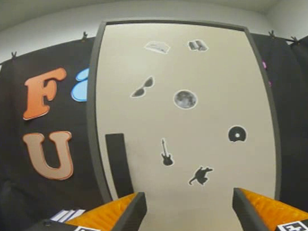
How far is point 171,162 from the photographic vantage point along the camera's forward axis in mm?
308

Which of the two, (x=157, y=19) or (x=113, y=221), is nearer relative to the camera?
(x=113, y=221)

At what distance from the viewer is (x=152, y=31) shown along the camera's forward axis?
0.353 metres

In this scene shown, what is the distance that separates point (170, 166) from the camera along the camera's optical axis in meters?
0.307

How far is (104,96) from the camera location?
0.316 meters

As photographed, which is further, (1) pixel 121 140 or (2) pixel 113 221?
(1) pixel 121 140

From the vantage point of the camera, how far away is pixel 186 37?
35.6 cm

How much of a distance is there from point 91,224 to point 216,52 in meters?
0.388

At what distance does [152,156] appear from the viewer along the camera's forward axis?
0.307 metres

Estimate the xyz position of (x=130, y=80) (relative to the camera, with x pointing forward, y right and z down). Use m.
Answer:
(0.326, -0.043, -0.072)

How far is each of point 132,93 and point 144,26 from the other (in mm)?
175

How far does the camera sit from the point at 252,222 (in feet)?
0.258

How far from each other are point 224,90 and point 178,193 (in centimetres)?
24.2

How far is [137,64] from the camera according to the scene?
33.3cm

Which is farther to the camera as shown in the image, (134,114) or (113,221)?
(134,114)

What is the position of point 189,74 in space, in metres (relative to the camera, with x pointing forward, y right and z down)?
(0.338, 0.065, -0.090)

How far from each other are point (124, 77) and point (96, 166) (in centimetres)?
18.3

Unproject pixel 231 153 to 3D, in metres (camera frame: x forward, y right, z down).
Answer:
(0.318, 0.144, 0.082)

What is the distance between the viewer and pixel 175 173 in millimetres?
306

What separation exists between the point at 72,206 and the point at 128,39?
2.722 feet

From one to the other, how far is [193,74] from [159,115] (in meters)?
0.114
